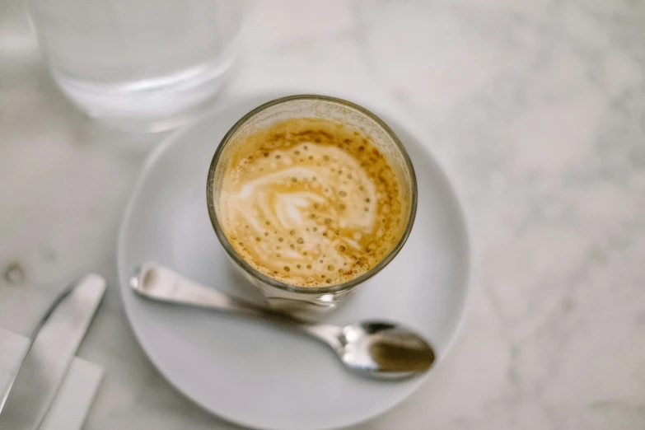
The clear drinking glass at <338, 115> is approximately 8.0 cm in width.
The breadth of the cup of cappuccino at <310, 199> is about 8.2 cm.
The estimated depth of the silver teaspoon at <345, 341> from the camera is 32.3 cm.
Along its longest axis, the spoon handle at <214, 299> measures 8.1 cm.
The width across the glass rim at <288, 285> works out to 7.4 cm.
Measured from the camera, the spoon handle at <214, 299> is 32.4 cm away.
